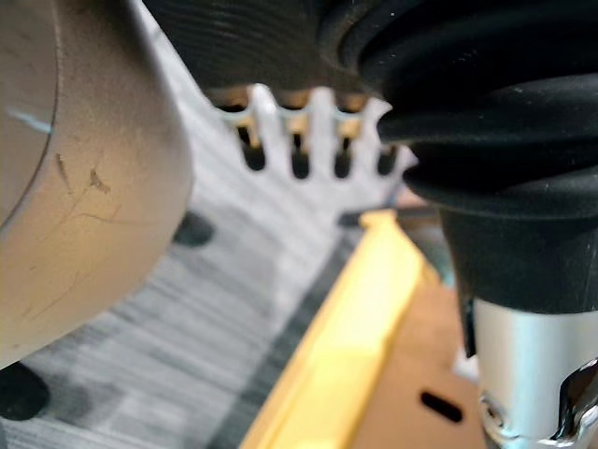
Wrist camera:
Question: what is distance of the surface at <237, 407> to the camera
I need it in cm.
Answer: about 60.4 cm

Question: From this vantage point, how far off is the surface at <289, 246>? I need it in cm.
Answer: about 67.5 cm

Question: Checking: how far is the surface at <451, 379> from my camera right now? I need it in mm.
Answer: about 457 mm

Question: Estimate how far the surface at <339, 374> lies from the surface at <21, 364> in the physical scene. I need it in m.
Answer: about 0.493 m

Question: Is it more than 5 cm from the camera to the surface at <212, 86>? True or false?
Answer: true

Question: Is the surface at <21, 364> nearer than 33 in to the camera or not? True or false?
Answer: true

